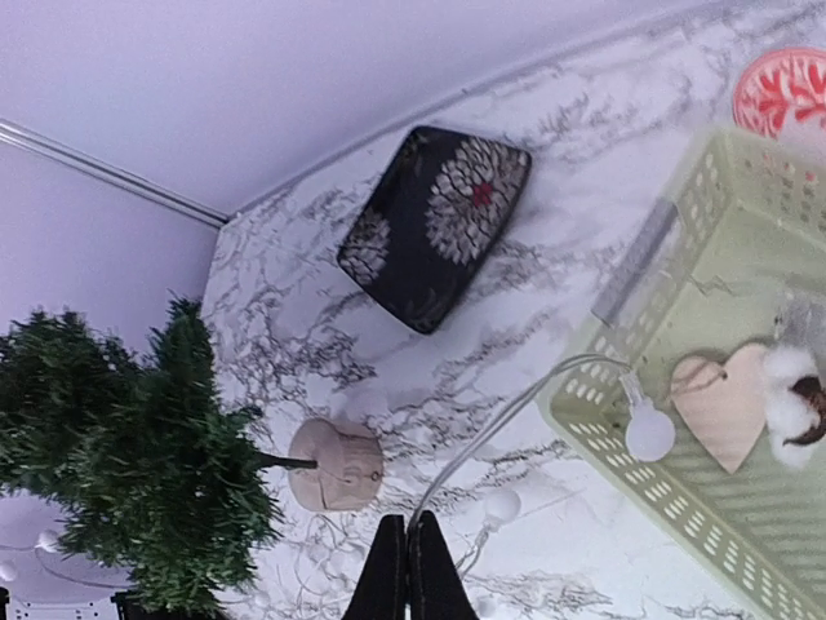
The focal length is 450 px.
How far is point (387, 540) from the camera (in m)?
0.08
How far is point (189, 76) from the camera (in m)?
0.52
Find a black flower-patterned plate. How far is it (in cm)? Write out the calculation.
Location: (431, 220)
Edges: (381, 303), (482, 138)
Size in pixels = sqrt((482 - 381)**2 + (303 - 138)**2) = 193 px
True size ~ 19.5 cm
Depth = focal length * true size / size in pixels = 450 * 19.5 / 193 = 45.5 cm
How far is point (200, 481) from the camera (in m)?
0.23
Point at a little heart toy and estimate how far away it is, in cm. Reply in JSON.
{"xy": [718, 399], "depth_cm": 22.8}
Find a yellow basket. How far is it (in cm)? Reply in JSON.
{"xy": [732, 235], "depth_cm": 25.1}
